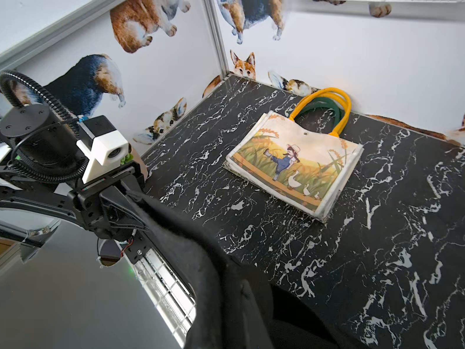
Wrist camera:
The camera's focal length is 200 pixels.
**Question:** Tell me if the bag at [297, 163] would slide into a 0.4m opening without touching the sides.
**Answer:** Yes.

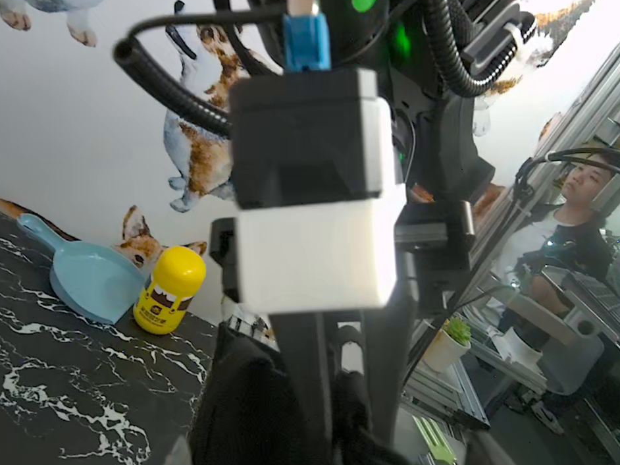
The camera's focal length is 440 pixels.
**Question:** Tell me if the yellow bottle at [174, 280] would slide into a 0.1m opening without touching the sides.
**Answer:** Yes.

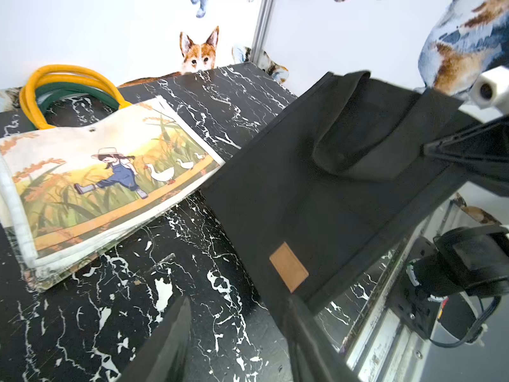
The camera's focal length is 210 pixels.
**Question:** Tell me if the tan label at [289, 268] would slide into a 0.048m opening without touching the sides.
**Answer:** Yes.

